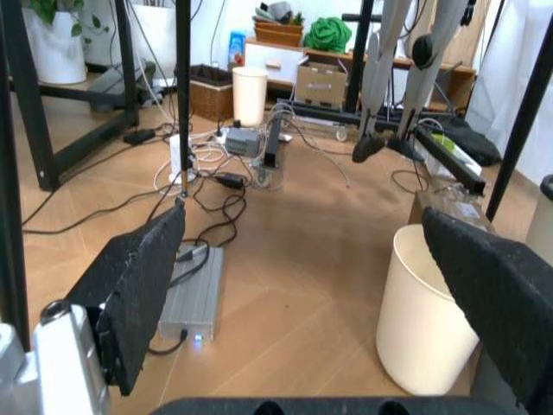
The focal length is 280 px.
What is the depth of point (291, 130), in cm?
199.9
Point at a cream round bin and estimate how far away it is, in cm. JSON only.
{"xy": [423, 312], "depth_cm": 56.3}
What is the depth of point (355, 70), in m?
1.83
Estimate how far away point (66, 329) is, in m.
0.07
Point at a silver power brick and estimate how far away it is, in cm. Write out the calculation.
Position in the image: (194, 295)
Edge pixels: (186, 329), (200, 246)
Apparent span = √((200 - 186)² + (329 - 246)²) = 84 px
Physical span ≈ 23.1 cm
Distance from the camera = focal length × physical span / apparent span = 280 × 23.1 / 84 = 77.0 cm
